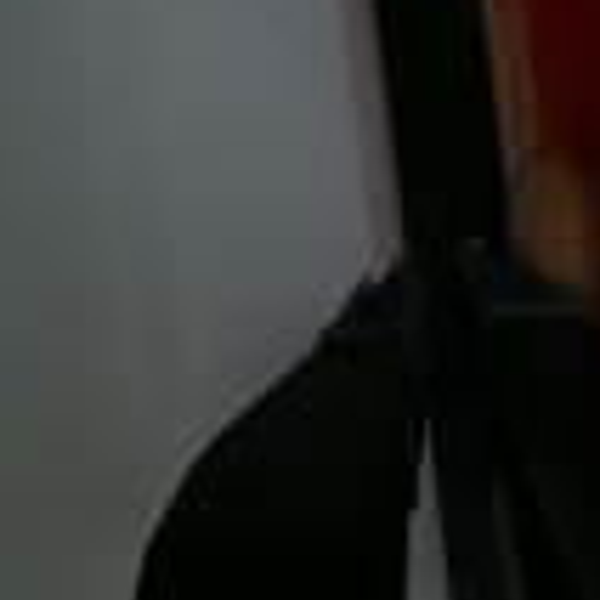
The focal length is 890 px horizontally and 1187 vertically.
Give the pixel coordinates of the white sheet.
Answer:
(19, 150)

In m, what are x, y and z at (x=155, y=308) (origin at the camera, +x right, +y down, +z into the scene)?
(-0.029, 0.001, 0.185)

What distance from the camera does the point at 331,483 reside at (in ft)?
0.279

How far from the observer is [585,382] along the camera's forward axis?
3.78 inches

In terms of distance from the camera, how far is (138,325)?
0.185 meters

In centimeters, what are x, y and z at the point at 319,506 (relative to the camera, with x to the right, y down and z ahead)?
(0.2, 1.4, 8.2)

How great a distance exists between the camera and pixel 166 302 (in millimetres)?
185

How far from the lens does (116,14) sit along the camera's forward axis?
185 millimetres

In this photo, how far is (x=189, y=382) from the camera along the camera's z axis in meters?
0.185

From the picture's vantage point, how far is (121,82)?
18.5cm

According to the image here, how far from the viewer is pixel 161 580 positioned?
76 mm
